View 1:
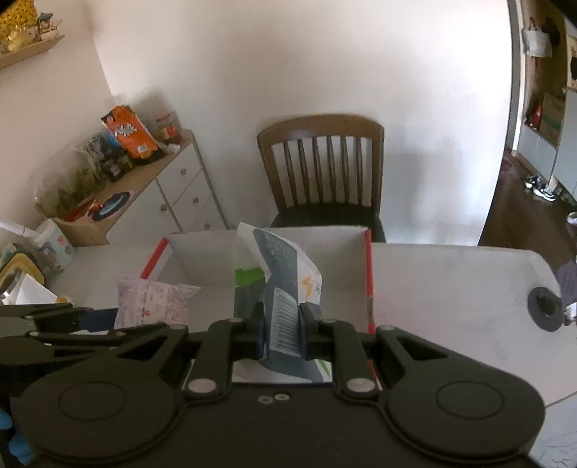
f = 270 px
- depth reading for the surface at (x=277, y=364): 0.111 metres.
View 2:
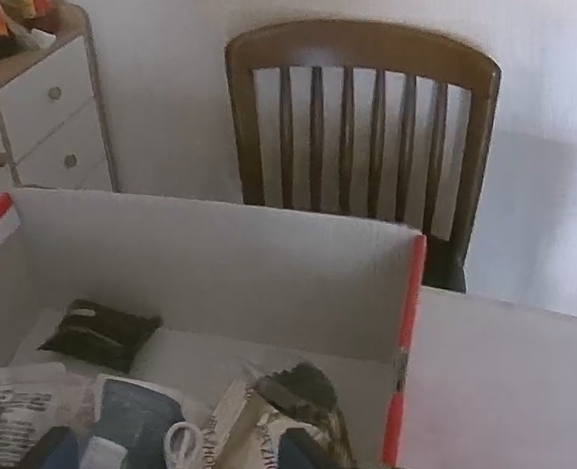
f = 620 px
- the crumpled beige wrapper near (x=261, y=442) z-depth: 0.297 metres.
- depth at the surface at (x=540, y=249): 1.125 metres.
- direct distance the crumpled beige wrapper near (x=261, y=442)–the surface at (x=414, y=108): 0.812 metres.
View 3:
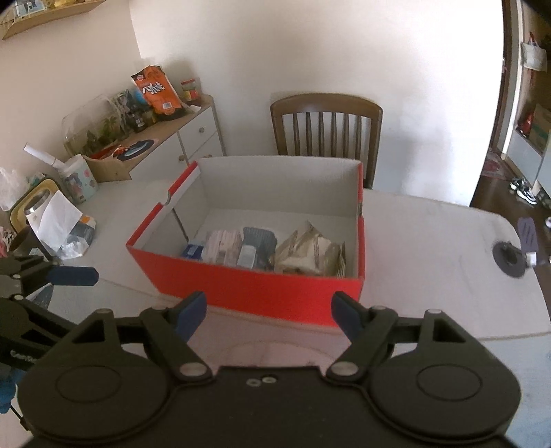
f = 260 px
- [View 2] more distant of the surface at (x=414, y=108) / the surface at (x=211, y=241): The surface at (x=414, y=108).
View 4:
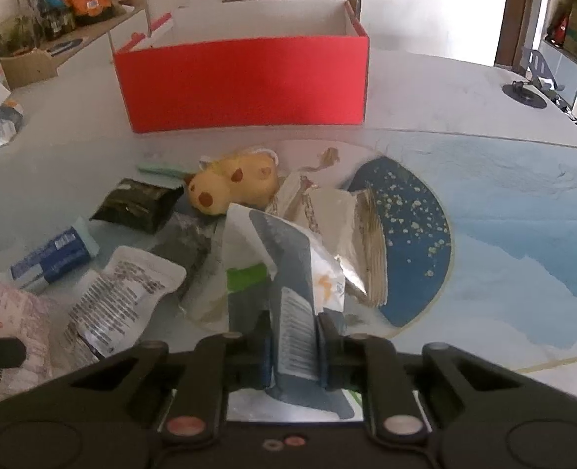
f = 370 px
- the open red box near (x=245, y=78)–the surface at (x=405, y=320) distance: 0.281 metres.
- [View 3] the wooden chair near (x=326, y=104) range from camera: 0.892 metres.
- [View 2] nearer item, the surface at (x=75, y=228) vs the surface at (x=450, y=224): The surface at (x=75, y=228).
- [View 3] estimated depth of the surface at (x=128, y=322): 0.080 metres.
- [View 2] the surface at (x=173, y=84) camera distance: 1.119 metres.
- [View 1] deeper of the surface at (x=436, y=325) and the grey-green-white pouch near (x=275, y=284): The surface at (x=436, y=325).
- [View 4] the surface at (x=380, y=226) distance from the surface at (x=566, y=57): 2.770 metres.
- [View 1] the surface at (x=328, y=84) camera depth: 0.773 metres.
